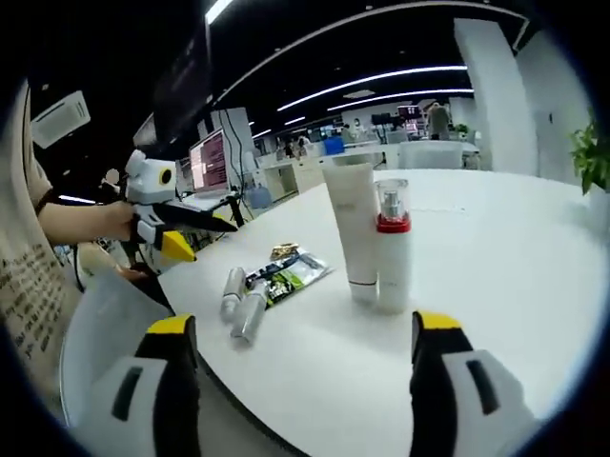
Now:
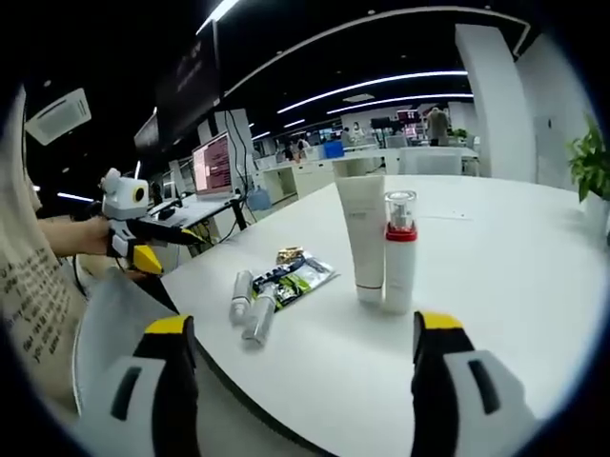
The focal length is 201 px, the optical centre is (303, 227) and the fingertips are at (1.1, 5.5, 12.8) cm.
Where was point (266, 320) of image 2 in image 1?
[255, 318]
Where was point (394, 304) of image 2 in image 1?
[388, 301]
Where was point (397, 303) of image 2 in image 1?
[392, 300]
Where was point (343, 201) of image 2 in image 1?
[330, 191]
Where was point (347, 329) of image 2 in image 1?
[340, 328]
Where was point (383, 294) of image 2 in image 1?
[377, 291]
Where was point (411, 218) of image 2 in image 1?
[403, 208]
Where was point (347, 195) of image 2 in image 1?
[334, 185]
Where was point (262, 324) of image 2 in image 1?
[251, 321]
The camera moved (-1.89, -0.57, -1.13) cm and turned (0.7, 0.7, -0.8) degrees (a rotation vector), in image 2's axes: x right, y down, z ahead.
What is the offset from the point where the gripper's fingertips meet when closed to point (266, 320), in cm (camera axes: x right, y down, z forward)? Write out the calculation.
Match in image 1: (255, 318)
Lens distortion: too large to triangulate
Depth ≈ 26.5 cm
Right of the camera ≈ -5.4 cm
Down from the camera ≈ 13.6 cm
From the fingertips = (right, down, depth) - fingertips = (-5.4, 13.6, 26.5) - (1.1, 5.5, 12.8) = (-6.5, 8.1, 13.7) cm
Between the fingers? no
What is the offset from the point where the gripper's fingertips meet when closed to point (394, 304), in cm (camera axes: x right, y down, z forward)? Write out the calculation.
Match in image 1: (388, 301)
Lens distortion: too large to triangulate
Depth ≈ 24.0 cm
Right of the camera ≈ 12.4 cm
Down from the camera ≈ 10.6 cm
From the fingertips = (right, down, depth) - fingertips = (12.4, 10.6, 24.0) - (1.1, 5.5, 12.8) = (11.3, 5.1, 11.2) cm
Between the fingers? no
